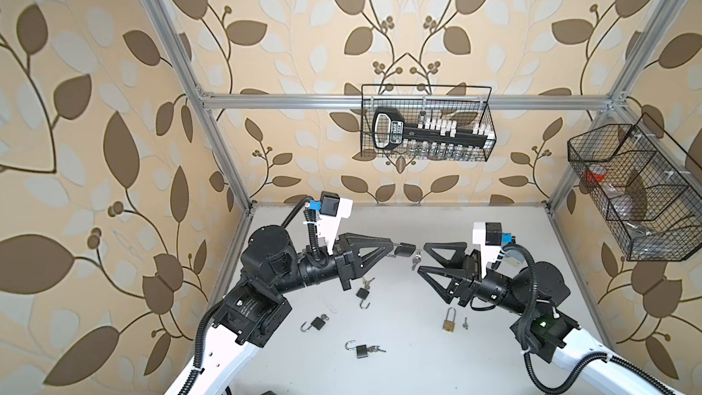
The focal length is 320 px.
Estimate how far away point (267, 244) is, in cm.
43.9
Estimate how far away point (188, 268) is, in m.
0.921
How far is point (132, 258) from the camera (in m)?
0.714
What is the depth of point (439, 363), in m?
0.897
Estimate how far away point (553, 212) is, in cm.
126.5
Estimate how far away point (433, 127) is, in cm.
84.0
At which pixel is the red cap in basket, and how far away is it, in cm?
(597, 173), 89.2 cm
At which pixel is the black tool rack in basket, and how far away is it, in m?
(427, 136), 0.865 m
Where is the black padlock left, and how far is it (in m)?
(317, 323), 0.932 m
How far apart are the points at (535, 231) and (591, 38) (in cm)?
59.2
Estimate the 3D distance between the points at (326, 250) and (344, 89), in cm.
62.0
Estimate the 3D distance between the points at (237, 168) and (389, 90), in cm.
60.9
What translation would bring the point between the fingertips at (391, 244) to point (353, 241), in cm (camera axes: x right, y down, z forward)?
-6.2, -0.6, -3.6
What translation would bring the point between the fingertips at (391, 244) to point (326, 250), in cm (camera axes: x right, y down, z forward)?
-10.2, 0.8, -5.1
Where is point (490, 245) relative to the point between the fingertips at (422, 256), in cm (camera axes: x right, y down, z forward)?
10.3, -2.1, -6.3
